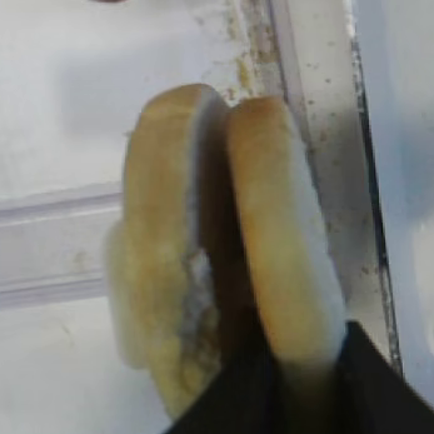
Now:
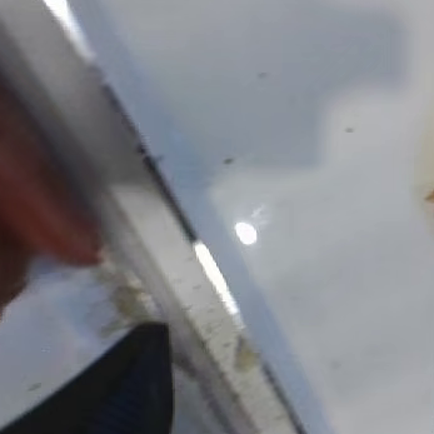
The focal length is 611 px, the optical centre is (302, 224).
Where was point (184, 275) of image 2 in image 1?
[319, 62]
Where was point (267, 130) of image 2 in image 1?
out of view
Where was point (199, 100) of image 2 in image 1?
out of view
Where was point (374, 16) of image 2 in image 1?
out of view
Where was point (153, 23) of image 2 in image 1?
out of view
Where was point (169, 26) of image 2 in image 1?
out of view
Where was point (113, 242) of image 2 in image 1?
out of view
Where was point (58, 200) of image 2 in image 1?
out of view
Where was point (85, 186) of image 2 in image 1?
out of view
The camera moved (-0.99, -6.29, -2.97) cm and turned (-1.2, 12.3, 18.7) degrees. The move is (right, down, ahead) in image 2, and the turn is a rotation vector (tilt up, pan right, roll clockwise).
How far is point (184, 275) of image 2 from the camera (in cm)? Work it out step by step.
Same point in image 1: (319, 62)
Lens distortion: small
With the camera's turn undone = (319, 62) rotated by (1.2, -12.3, -18.7) degrees = (131, 69)
Disparity in y = 69 - 275 = -206 px
Pixels from centre = 69 - 224 = -155 px
Depth = (focal length * move down - pixels from centre * move ahead) / disparity = (611 * (-6.29) - (-155) * (-2.97)) / (-206) = (-3843.19 - 460.35) / (-206) = -4303.54 / (-206) = 20.9 cm
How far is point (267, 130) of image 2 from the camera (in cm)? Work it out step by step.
Same point in image 1: out of view, so can't triangulate
Depth by eye ≈ 19.8 cm
